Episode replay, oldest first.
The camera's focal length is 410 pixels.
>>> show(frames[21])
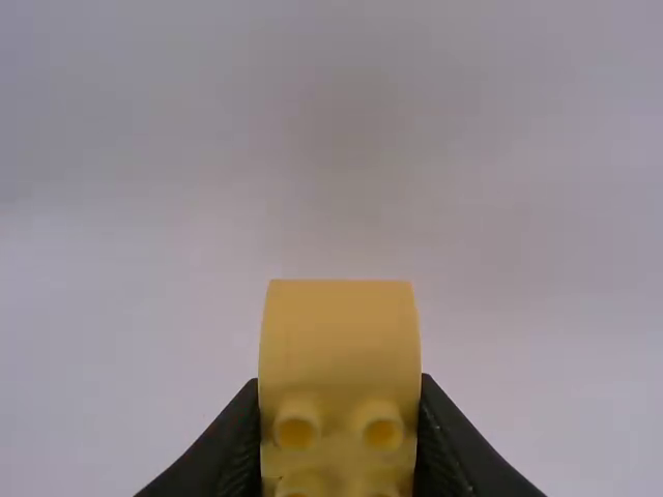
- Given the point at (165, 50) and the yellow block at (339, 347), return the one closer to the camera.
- the yellow block at (339, 347)
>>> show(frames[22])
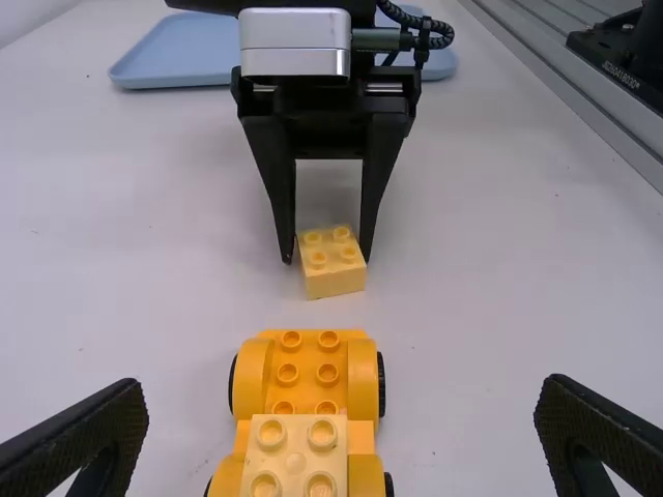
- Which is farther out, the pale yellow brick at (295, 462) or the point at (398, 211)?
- the point at (398, 211)
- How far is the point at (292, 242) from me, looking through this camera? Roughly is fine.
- about 228 millimeters
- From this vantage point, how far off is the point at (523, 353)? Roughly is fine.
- about 195 millimeters
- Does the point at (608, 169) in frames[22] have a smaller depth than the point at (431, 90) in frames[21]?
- no
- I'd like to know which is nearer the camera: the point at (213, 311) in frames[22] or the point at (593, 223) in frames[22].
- the point at (213, 311) in frames[22]
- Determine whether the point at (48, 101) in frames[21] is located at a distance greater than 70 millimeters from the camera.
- yes
